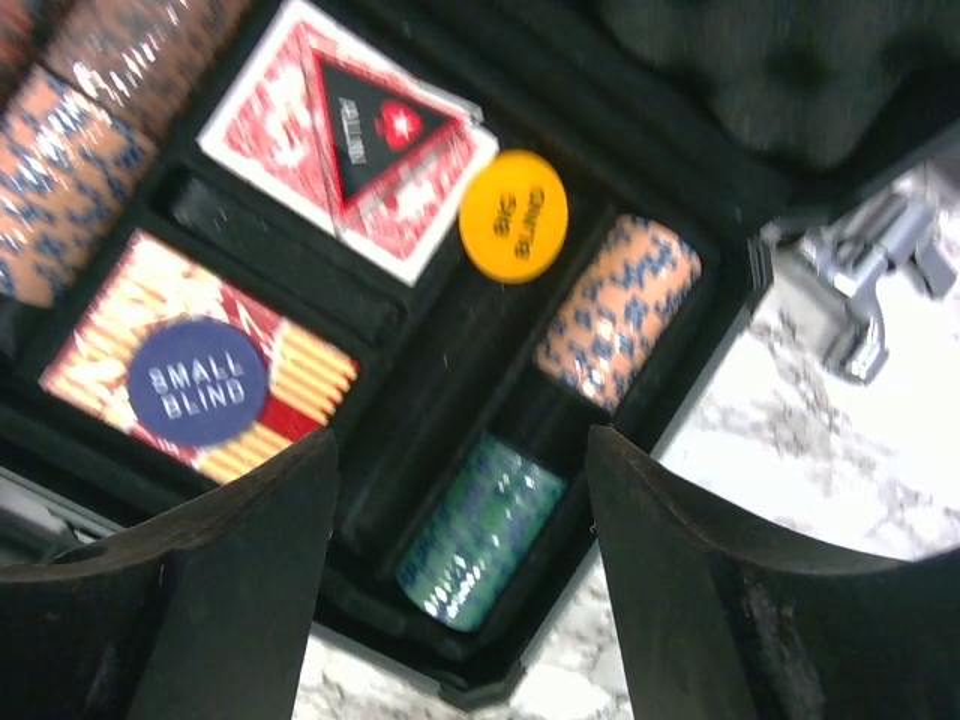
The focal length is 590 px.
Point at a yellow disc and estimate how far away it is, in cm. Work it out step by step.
Pixel: (515, 203)
Edge pixels: (472, 262), (559, 175)
Span in the image = √((559 − 472)² + (262 − 175)²) = 123 px
Actual span ≈ 5.0 cm
Depth = focal length × actual span ÷ span in the image = 590 × 5.0 ÷ 123 = 24.0 cm
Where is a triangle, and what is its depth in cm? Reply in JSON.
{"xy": [381, 134], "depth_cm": 21.2}
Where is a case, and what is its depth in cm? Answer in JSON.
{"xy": [438, 378], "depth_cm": 25.0}
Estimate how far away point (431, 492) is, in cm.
23.5
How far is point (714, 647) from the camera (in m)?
0.067
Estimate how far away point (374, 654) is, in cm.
21.2
